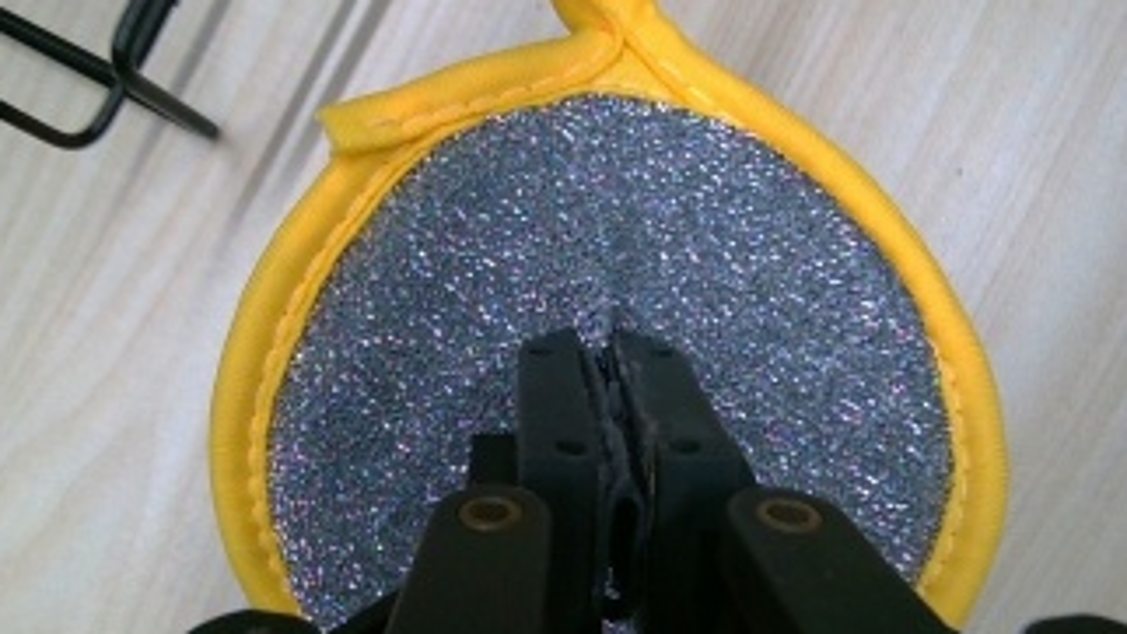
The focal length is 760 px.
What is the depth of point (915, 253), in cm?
12.9
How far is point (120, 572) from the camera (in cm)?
18.0
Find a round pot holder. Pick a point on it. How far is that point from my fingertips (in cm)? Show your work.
Where the fingertips would meet: at (593, 408), depth ≈ 11.4 cm
Round pot holder: at (572, 187), depth ≈ 11.6 cm
Ahead = object depth − fingertip depth = 11.6 − 11.4 = 0.2 cm
Right of the fingertips ≈ -0.3 cm
Down from the fingertips ≈ -3.3 cm
Straight-line distance = √(ahead² + right² + down²) = √(0.2² + (-0.3)² + (-3.3)²) = 3.3 cm
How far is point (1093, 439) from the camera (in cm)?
16.5
